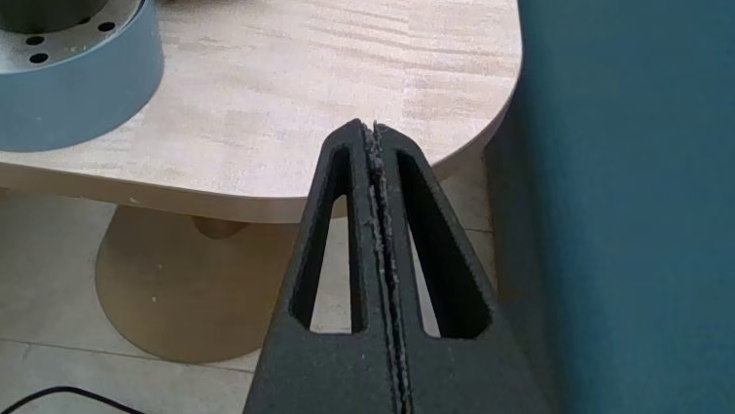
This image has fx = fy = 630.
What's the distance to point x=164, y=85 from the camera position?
Roughly 33.0 centimetres from the viewpoint.
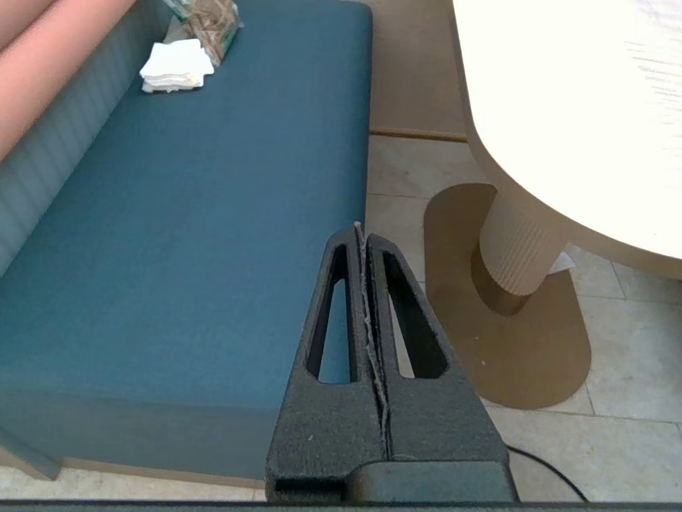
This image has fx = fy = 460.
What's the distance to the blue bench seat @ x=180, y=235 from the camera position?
Roughly 67.8 centimetres from the viewpoint.
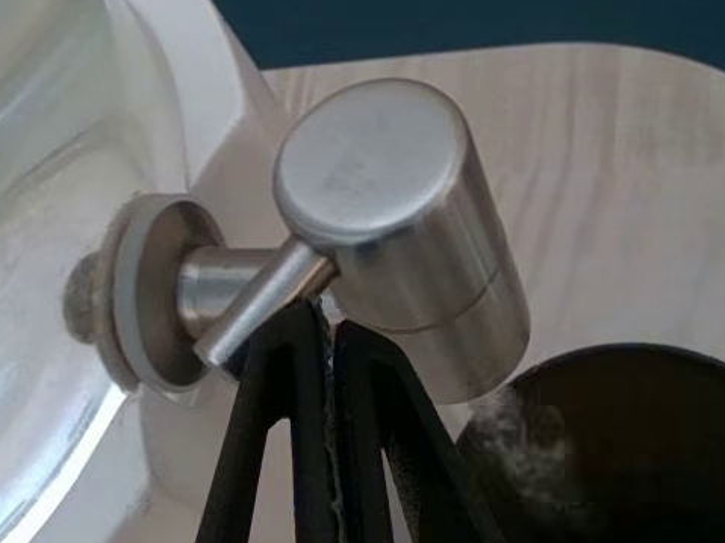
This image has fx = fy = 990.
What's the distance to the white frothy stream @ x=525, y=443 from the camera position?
Roughly 21.5 centimetres from the viewpoint.
